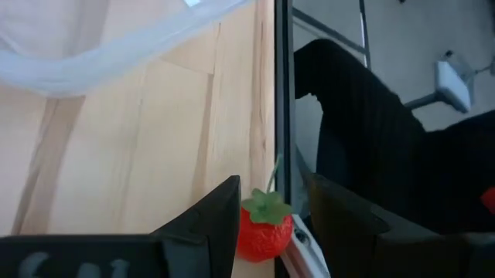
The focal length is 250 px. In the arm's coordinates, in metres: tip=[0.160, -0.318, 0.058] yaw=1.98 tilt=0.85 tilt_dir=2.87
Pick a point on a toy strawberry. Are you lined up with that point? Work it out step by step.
Toy strawberry: at (262, 228)
Spot straight below the gripper: (208, 193)
Error right in the image ≈ 0.016 m
Error up in the image ≈ -0.020 m
Image right, in the arm's axes = (cos(yaw), sin(yaw)) = (cos(1.98), sin(1.98)) = (-0.398, 0.917)
Image up, in the arm's axes = (-sin(yaw), cos(yaw)) = (-0.917, -0.398)
Move = error right × image right + error up × image up = 0.016 × (-0.398, 0.917) + (-0.020) × (-0.917, -0.398) = (0.012, 0.023) m
Goal = tip + move = (0.160, -0.318) + (0.012, 0.023) = (0.172, -0.295) m
Length of the move = √(0.012² + 0.023²) = 0.026 m
Lined up (within 0.02 m)? 0.026 ≥ 0.02, so no
